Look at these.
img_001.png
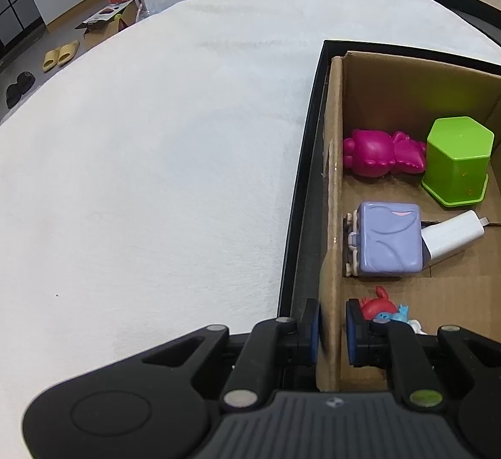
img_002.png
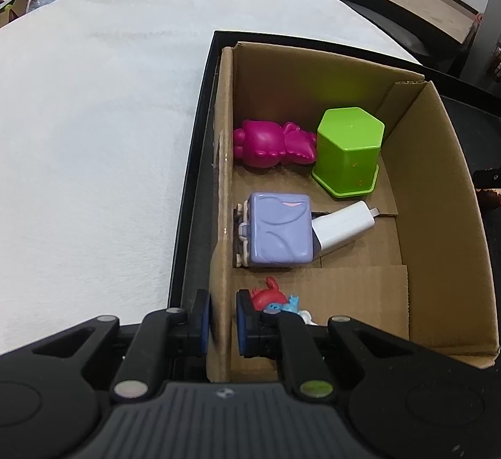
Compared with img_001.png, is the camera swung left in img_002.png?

no

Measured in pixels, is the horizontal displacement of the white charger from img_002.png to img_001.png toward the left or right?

right

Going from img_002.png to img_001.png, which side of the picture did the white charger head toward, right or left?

right

